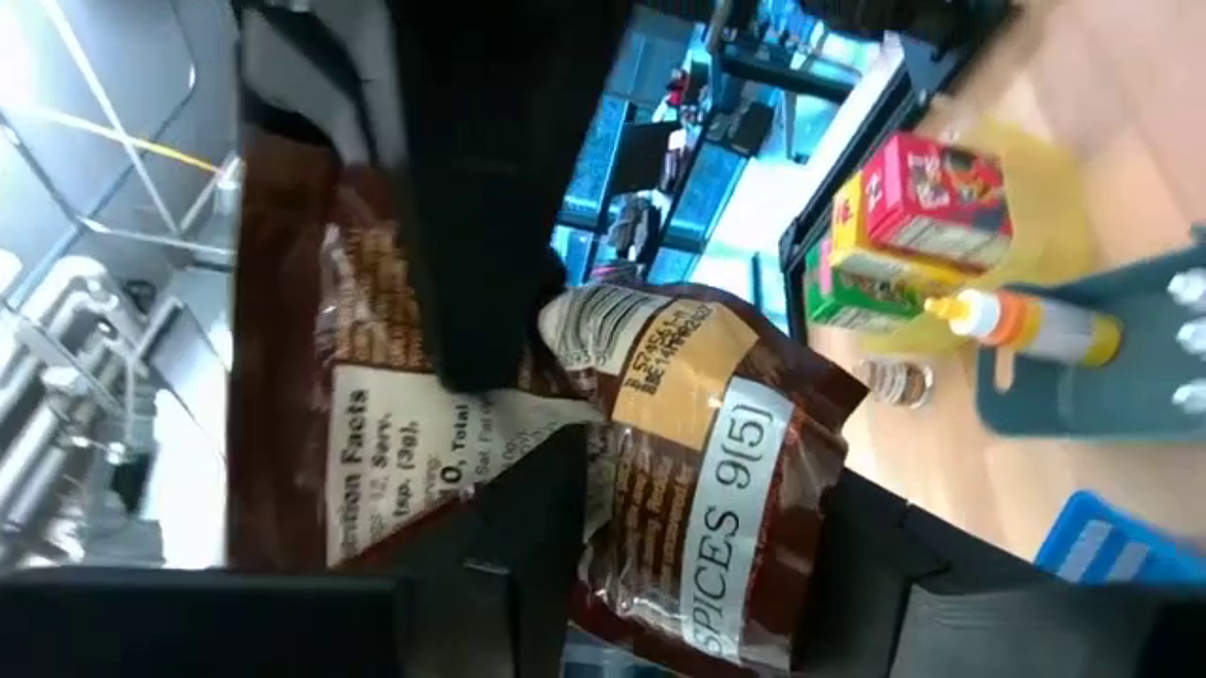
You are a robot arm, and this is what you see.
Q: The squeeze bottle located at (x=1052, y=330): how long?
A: 11.8 cm.
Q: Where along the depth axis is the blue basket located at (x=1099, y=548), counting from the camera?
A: 33.0 cm.
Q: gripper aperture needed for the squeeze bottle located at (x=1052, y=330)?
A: 3.3 cm.
